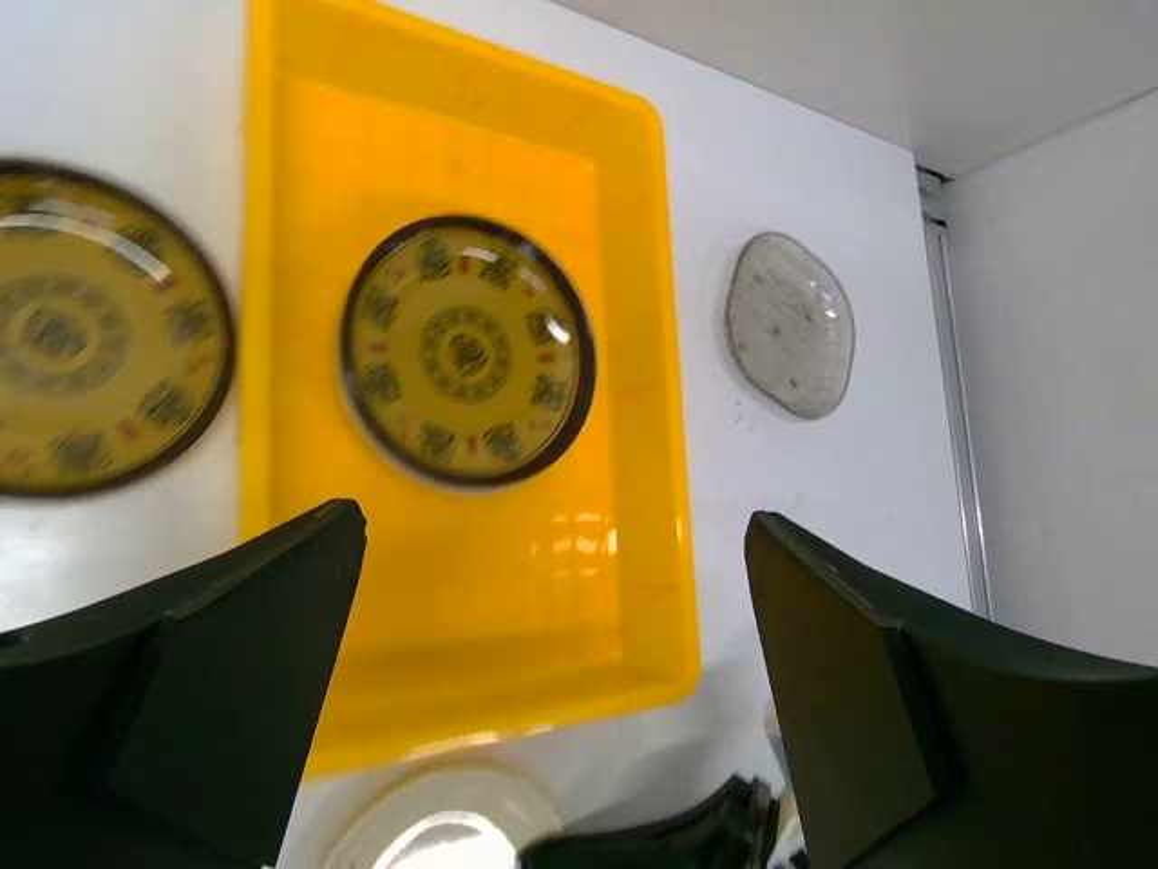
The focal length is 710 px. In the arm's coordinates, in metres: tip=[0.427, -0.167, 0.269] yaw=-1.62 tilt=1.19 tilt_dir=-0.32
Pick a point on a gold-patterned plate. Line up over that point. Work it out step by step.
Gold-patterned plate: pixel (114, 308)
Where the gripper would land: (288, 565)
Offset right in the picture ~ -0.091 m
Offset up in the picture ~ 0.115 m
Picture right, in the arm's axes = (cos(yaw), sin(yaw)) = (cos(-1.62), sin(-1.62)) = (-0.049, -0.999)
Picture up, in the arm's axes = (-sin(yaw), cos(yaw)) = (0.999, -0.049)
Move = offset right * picture right + offset up * picture up = -0.091 * (-0.049, -0.999) + 0.115 * (0.999, -0.049) = (0.119, 0.085) m
Goal = tip + move = (0.427, -0.167) + (0.119, 0.085) = (0.546, -0.082) m
Distance to move = sqrt(0.119**2 + 0.085**2) = 0.146 m
Already lined up (within 0.02 m)? 0.146 >= 0.02, so no
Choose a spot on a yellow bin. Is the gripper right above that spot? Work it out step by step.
Yellow bin: pixel (525, 607)
Where the gripper would land: (288, 565)
Offset right in the picture ~ 0.135 m
Offset up in the picture ~ -0.018 m
Picture right, in the arm's axes = (cos(yaw), sin(yaw)) = (cos(-1.62), sin(-1.62)) = (-0.049, -0.999)
Picture up, in the arm's axes = (-sin(yaw), cos(yaw)) = (0.999, -0.049)
Move = offset right * picture right + offset up * picture up = 0.135 * (-0.049, -0.999) + (-0.018) * (0.999, -0.049) = (-0.025, -0.134) m
Goal = tip + move = (0.427, -0.167) + (-0.025, -0.134) = (0.402, -0.301) m
Distance to move = sqrt((-0.025)**2 + (-0.134)**2) = 0.136 m
Lined up (within 0.02 m)? 0.136 >= 0.02, so no
